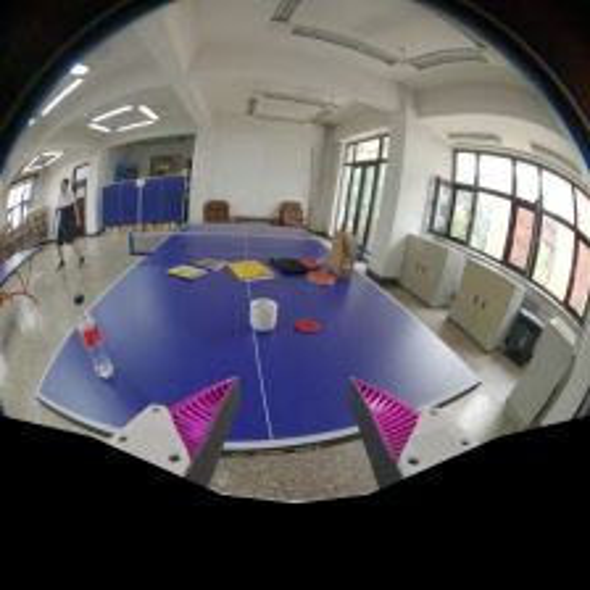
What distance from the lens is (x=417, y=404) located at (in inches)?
20.36

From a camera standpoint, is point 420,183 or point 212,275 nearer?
point 212,275

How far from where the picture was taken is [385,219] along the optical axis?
11.312 feet

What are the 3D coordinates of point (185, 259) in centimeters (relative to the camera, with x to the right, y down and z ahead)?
(-72.0, -22.8, 138.1)

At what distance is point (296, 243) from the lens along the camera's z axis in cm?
213.6

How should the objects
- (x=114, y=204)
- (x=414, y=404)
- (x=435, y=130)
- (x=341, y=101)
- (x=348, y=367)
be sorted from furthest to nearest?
(x=114, y=204)
(x=341, y=101)
(x=435, y=130)
(x=348, y=367)
(x=414, y=404)

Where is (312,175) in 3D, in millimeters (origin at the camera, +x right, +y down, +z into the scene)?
(510, -3641, 6382)

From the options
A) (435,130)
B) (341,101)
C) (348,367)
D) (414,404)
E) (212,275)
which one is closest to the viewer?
(414,404)

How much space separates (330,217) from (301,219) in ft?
2.822

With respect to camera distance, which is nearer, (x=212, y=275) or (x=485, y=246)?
(x=212, y=275)

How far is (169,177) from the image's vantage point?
5.088 m

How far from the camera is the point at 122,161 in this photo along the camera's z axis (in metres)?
5.689

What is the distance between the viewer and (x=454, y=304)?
262.8 cm

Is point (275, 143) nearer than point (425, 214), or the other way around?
point (425, 214)

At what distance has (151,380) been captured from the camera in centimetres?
48.7

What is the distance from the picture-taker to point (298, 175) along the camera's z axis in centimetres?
629.5

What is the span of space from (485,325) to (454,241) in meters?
2.106

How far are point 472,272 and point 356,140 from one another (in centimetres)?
468.2

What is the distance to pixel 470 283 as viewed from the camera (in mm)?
2338

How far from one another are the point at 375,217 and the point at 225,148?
4551 mm

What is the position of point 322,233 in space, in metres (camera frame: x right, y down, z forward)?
(0.852, -1.914, 7.021)

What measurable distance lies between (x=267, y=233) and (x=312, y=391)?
2.192 metres

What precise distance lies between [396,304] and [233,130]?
21.775ft
